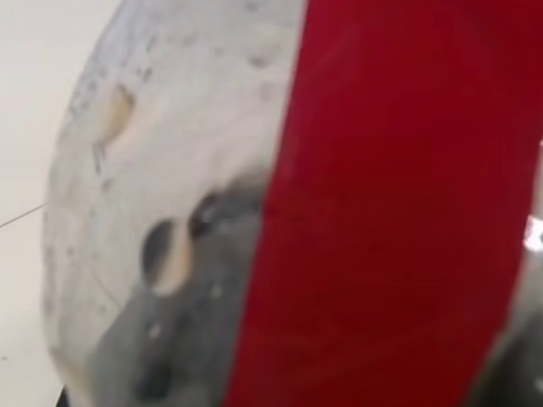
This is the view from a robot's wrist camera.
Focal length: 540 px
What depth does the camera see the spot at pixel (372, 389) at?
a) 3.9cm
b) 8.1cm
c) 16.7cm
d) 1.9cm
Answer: b)
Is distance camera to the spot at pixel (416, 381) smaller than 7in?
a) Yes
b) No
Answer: a)
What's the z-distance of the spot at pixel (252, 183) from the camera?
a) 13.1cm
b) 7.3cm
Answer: a)
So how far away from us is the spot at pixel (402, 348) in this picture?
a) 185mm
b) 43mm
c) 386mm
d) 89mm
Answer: d)
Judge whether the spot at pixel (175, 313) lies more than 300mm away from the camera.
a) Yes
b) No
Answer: b)
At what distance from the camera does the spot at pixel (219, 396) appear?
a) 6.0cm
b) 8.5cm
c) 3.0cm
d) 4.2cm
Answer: b)
